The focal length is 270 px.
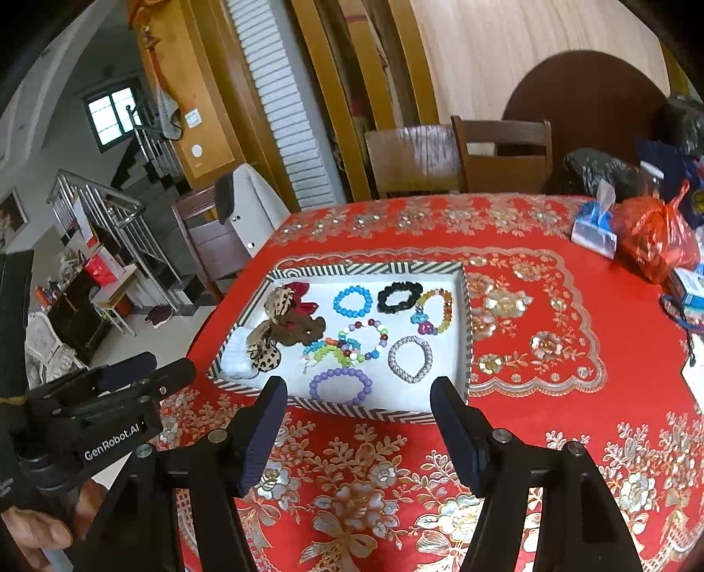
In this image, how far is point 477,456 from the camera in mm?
68

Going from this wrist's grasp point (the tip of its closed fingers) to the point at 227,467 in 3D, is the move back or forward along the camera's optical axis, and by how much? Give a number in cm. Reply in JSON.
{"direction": "back", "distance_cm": 6.3}

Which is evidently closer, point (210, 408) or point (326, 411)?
point (326, 411)

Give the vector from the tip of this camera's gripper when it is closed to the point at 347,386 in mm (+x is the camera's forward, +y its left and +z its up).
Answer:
(182, 9, -51)

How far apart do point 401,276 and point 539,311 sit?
214mm

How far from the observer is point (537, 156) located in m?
0.71

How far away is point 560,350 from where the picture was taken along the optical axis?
0.869ft

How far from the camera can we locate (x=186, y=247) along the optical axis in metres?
2.11

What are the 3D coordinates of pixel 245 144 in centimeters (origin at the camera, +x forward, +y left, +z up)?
(95.3, 48.0, 73.4)

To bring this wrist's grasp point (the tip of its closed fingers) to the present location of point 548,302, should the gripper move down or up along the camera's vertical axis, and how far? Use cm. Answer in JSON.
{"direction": "up", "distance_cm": 5.0}

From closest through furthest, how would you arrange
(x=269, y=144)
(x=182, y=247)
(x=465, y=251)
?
(x=465, y=251)
(x=269, y=144)
(x=182, y=247)

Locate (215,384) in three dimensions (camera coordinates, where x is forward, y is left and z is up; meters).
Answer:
(0.338, 0.196, -0.102)

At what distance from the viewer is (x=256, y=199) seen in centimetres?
87.5

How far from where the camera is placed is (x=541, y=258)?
0.38 metres

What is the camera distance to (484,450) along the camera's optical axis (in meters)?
0.07

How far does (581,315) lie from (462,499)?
294mm

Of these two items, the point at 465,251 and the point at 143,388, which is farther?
the point at 465,251

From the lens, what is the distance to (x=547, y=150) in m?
0.68

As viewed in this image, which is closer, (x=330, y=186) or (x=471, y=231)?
(x=471, y=231)

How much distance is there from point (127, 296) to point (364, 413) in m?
3.30

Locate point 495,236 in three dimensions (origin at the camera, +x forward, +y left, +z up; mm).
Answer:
(452, -266, 144)

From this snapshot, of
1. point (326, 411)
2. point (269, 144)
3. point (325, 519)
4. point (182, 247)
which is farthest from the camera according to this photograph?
point (182, 247)

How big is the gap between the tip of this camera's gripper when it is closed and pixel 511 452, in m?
0.08

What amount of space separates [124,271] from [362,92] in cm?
249.8

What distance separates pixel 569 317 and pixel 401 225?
37.9cm

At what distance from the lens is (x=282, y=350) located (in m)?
0.38

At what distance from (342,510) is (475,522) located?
12.8 centimetres
